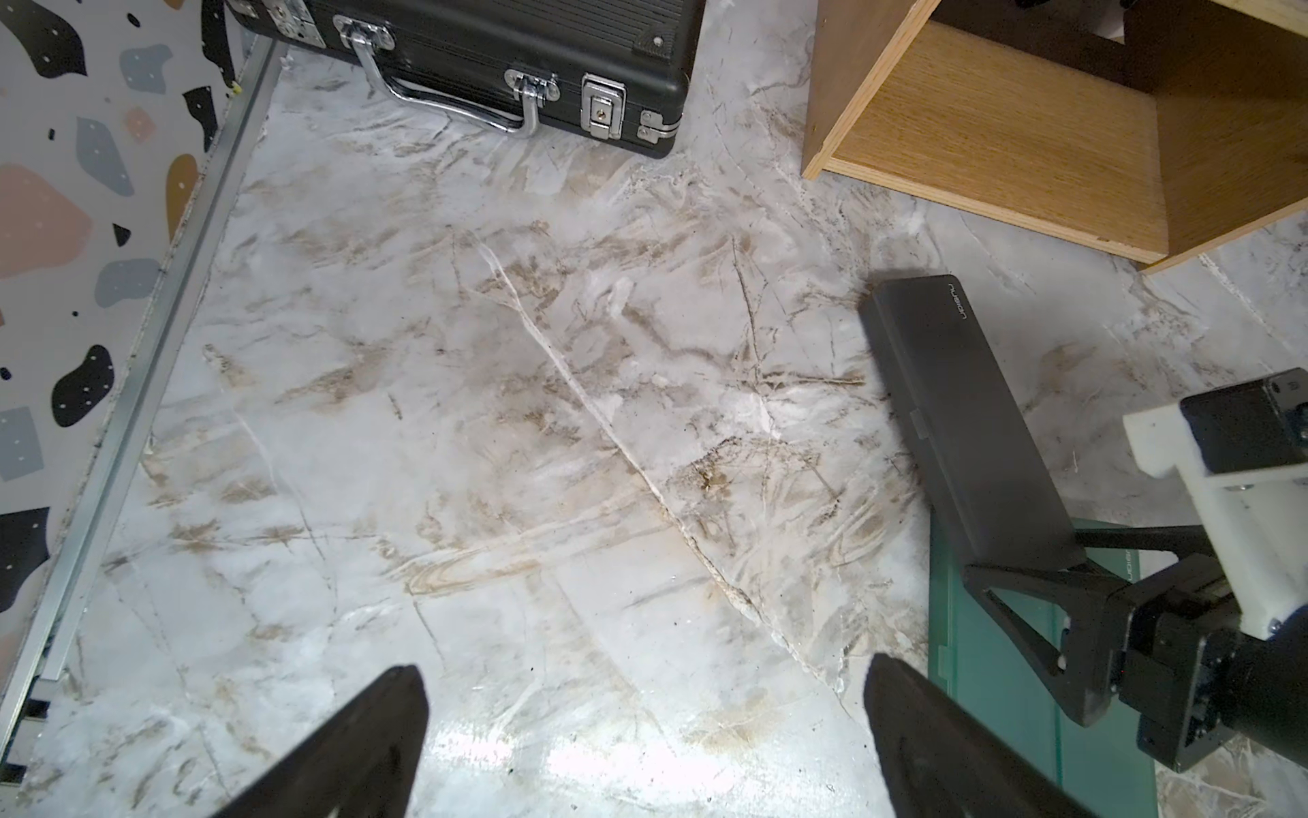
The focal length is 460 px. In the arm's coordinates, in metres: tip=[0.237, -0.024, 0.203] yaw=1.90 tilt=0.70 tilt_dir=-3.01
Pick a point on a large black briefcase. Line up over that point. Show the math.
Large black briefcase: at (495, 42)
Spot straight below the gripper: (593, 585)
Gap right in the picture ≈ -0.068 m
Gap up in the picture ≈ 0.293 m
Picture right, in the arm's axes = (cos(yaw), sin(yaw)) = (cos(1.90), sin(1.90)) = (-0.323, 0.946)
Picture up, in the arm's axes = (-sin(yaw), cos(yaw)) = (-0.946, -0.323)
Move = gap right × picture right + gap up × picture up = -0.068 × (-0.323, 0.946) + 0.293 × (-0.946, -0.323) = (-0.255, -0.159) m
Target = tip + move = (0.237, -0.024) + (-0.255, -0.159) = (-0.018, -0.183) m
Length of the move = √((-0.255)² + (-0.159)²) = 0.301 m
Already lined up (within 0.02 m)? 0.301 ≥ 0.02, so no
